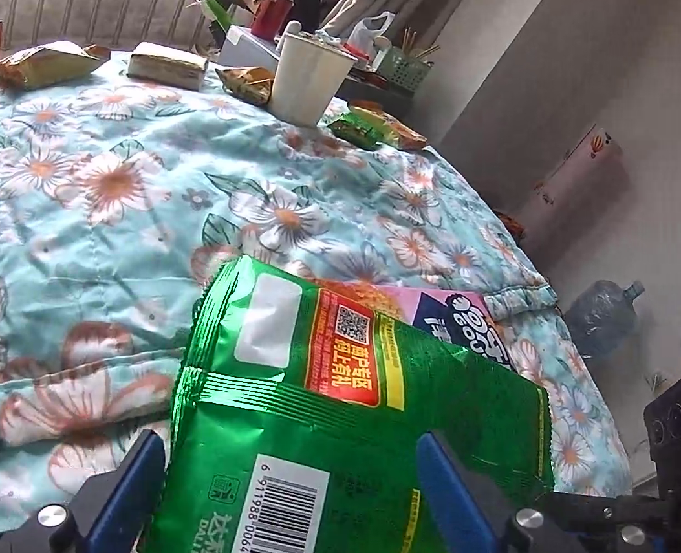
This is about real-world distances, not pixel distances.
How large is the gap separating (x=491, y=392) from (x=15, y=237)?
0.791ft

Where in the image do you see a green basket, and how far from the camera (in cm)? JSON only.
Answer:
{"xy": [405, 64], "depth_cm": 122.7}

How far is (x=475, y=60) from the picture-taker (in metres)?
1.229

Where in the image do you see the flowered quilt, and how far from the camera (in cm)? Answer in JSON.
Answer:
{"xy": [59, 226], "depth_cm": 16.0}

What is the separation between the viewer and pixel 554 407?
0.291 m

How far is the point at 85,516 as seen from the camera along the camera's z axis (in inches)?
2.27

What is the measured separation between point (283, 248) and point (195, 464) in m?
0.146

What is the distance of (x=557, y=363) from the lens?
13.25 inches

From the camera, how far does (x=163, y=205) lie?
0.659ft

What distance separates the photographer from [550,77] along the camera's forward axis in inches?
53.38

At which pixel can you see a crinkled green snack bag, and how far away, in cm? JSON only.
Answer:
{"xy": [350, 420], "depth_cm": 12.4}

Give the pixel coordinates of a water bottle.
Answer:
(603, 316)

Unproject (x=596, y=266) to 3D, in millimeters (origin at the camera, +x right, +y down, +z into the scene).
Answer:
(1141, -88, 1512)

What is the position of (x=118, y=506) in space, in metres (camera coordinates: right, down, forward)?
(-0.047, 0.048, 0.065)

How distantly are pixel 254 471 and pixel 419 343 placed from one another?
94 mm

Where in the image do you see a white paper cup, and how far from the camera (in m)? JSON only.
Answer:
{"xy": [305, 77], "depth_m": 0.337}

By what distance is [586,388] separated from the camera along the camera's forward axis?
0.344 m

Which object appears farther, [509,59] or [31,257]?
[509,59]

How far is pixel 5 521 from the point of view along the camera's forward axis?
0.077m

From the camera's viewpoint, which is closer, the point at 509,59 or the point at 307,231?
the point at 307,231

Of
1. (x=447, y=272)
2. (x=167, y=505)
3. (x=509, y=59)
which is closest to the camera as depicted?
(x=167, y=505)

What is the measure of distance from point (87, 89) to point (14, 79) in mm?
71
